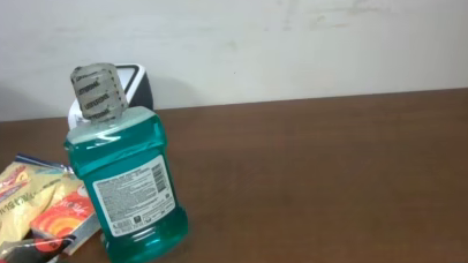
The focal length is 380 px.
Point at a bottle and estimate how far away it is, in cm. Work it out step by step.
Location: (114, 145)
Opposite edges: (77, 176), (165, 147)
Size in pixels = √((165 − 77)² + (176 − 147)²) = 93 px
True size ≈ 6.8 cm
Depth = focal length × true size / size in pixels = 380 × 6.8 / 93 = 27.8 cm
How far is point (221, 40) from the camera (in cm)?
58.6
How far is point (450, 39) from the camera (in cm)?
56.6
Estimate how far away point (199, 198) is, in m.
0.41
